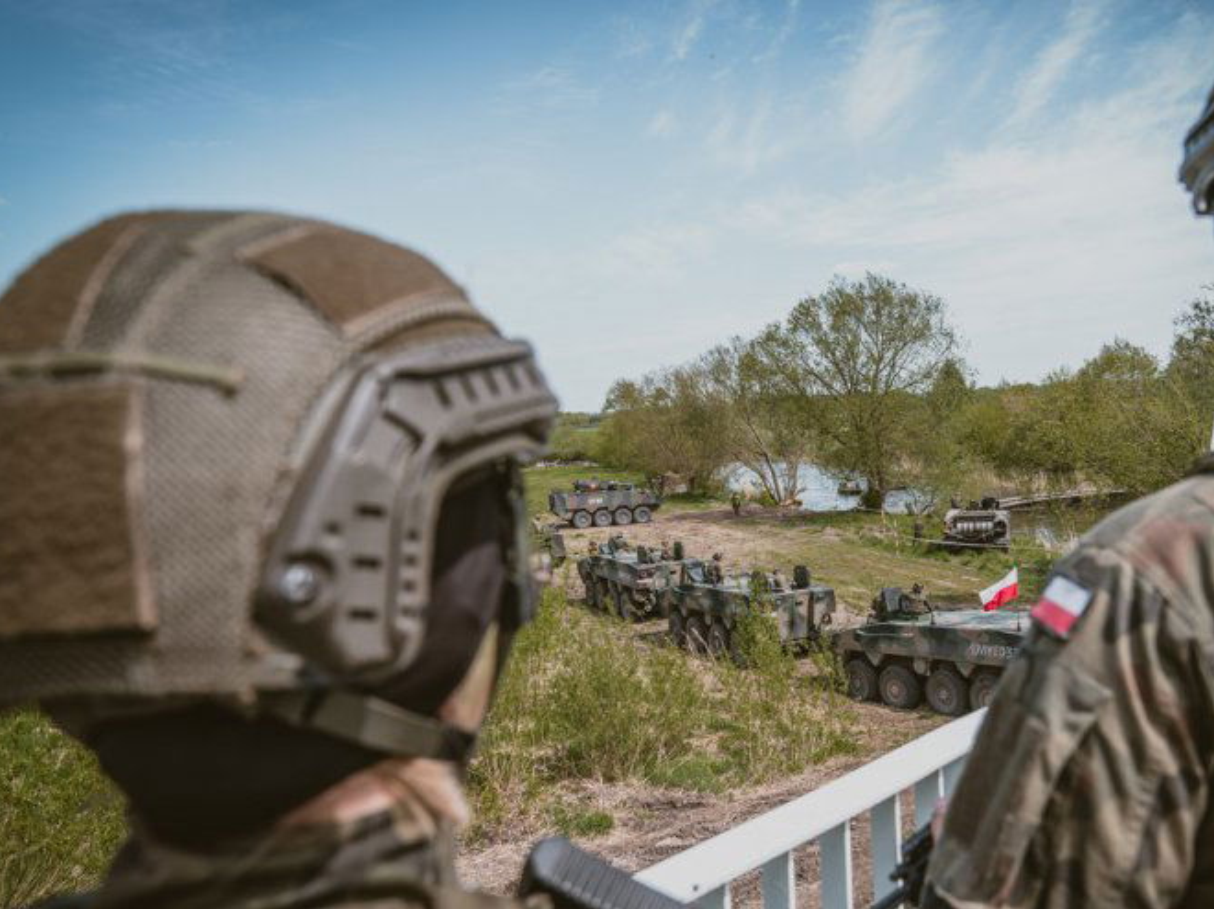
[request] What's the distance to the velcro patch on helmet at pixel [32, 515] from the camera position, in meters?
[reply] The depth is 0.481 meters.
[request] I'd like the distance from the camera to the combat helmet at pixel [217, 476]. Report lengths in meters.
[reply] Somewhere near 0.488 meters.
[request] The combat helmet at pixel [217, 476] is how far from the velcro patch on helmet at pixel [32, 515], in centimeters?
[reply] Approximately 7.5 centimeters.
